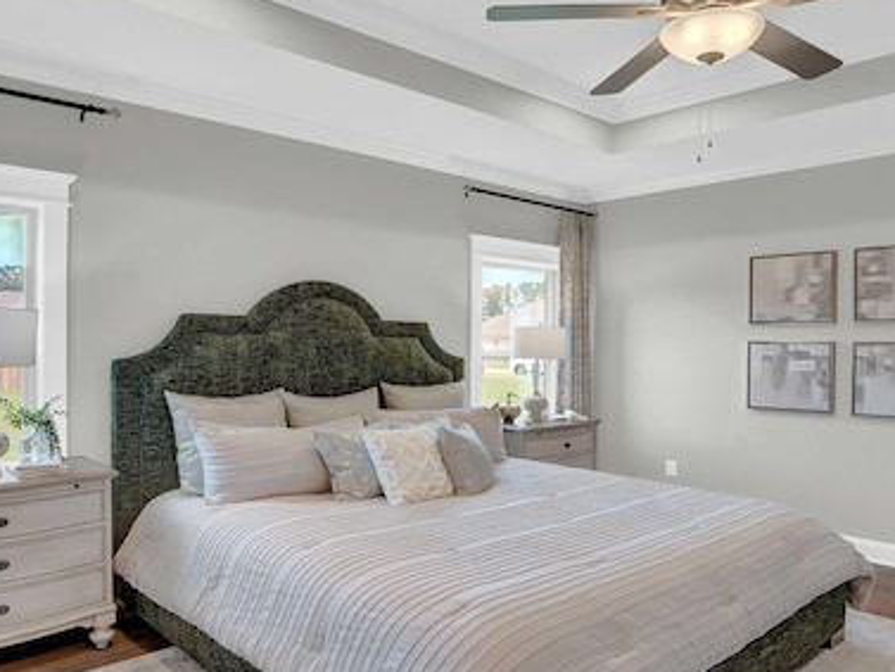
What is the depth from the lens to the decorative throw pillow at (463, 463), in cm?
337.5
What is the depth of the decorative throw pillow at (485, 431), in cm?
404.7
